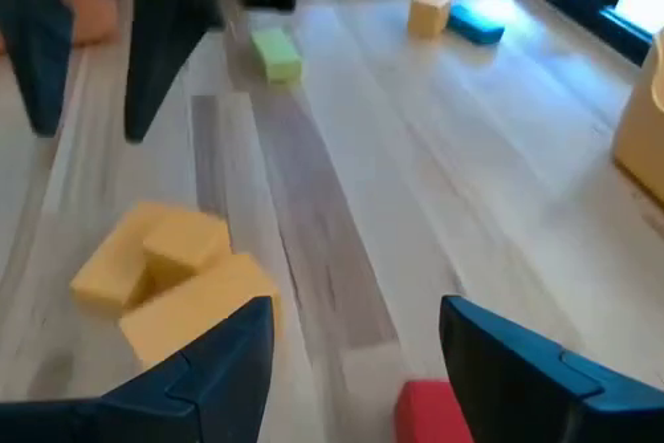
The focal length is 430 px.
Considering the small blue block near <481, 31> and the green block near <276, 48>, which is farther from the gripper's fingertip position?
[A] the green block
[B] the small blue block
[B]
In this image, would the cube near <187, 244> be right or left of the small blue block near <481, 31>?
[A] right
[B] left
[B]
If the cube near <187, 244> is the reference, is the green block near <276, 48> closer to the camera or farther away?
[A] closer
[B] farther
[B]
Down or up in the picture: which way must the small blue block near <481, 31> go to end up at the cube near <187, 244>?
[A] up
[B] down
[B]
